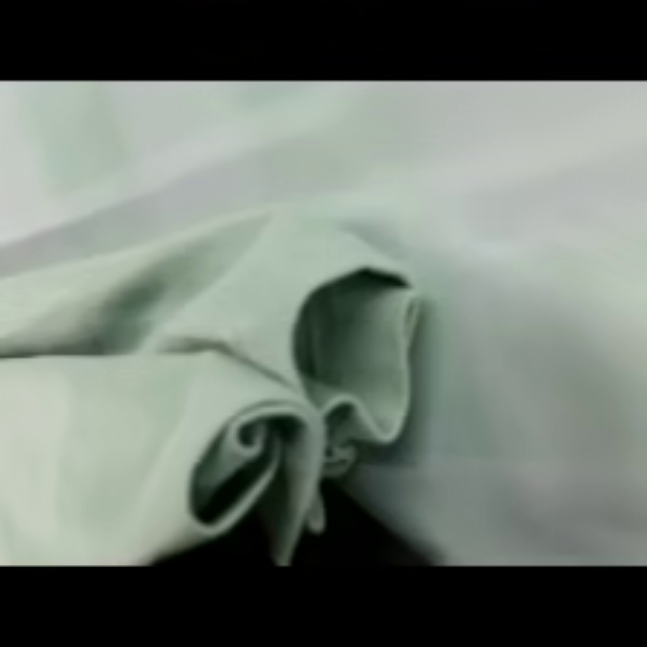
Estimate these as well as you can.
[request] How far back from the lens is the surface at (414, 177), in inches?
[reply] 5.3 in.
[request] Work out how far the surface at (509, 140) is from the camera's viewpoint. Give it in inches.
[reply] 4.7 in.
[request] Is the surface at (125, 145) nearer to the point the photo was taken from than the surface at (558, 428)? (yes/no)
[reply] No.
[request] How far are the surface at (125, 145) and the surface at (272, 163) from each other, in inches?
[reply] 2.0 in.
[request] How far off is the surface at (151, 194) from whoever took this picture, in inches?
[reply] 7.2 in.
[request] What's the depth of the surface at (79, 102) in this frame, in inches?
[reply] 7.3 in.
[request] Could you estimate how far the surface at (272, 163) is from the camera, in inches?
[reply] 6.0 in.
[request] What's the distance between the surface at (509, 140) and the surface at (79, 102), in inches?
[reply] 4.8 in.
